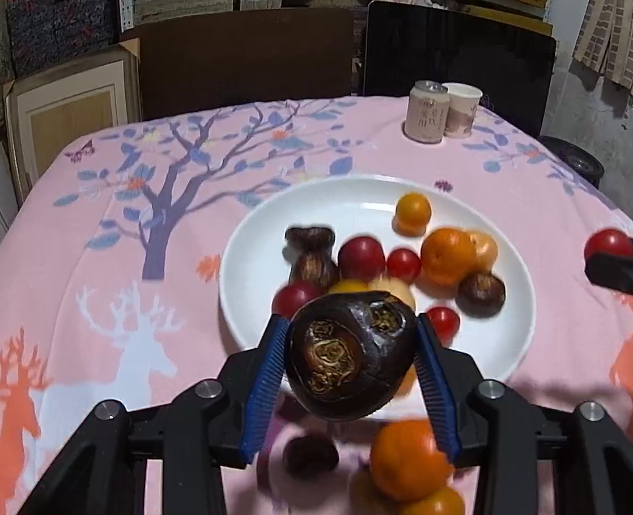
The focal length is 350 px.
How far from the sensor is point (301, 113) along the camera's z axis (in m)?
0.57

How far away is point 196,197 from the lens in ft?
1.27

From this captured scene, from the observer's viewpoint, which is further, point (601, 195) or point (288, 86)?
point (288, 86)

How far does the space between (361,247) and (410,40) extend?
120.3cm

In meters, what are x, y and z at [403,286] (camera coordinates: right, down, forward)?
(0.063, 0.022, 0.248)

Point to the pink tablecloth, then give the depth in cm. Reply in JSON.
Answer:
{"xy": [71, 261], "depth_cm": 29.9}

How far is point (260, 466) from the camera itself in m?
0.19

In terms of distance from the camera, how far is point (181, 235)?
1.115ft

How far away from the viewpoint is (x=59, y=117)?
99.0cm

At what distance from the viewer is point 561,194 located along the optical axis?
39.6 cm

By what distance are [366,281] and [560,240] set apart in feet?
0.84

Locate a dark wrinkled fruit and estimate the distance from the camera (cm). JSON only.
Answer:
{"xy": [351, 356], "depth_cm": 10.3}

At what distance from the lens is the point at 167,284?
29.5 centimetres

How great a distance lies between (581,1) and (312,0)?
1.30 m

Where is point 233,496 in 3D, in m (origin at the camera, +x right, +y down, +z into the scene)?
(-0.054, 0.146, 0.172)

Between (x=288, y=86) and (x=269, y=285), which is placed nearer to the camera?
(x=269, y=285)

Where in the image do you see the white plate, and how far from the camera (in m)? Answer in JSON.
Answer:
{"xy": [515, 335], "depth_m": 0.229}

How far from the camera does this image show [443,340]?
0.23 metres

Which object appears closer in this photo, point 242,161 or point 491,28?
point 242,161

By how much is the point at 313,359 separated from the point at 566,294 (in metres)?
0.30
